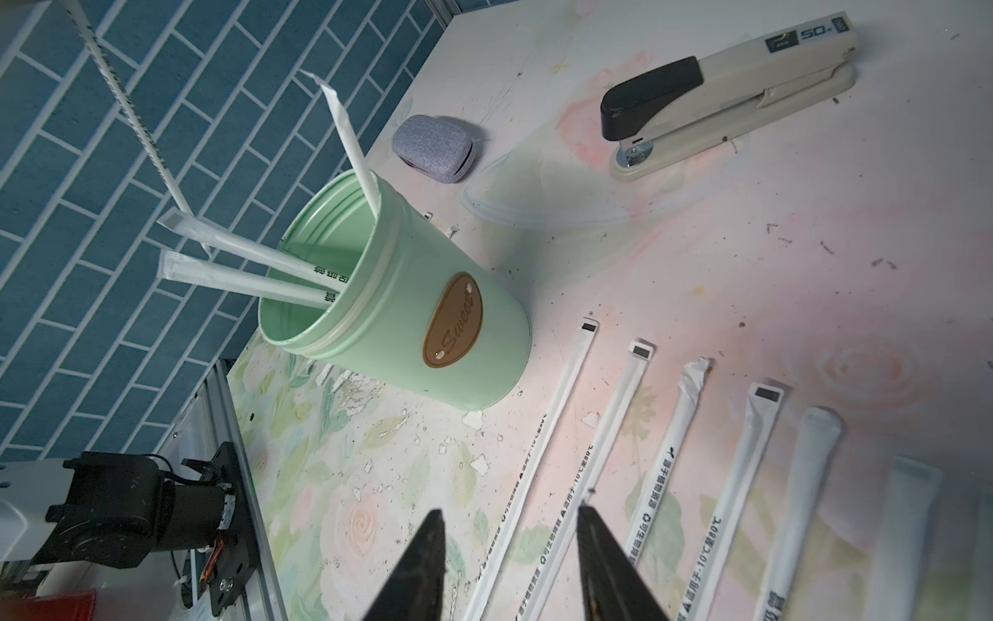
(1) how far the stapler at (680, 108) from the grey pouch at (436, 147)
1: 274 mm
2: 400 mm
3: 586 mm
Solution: 1
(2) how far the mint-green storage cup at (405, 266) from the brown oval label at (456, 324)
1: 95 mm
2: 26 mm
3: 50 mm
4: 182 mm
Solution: 3
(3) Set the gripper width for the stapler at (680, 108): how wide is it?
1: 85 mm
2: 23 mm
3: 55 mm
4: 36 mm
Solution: 3
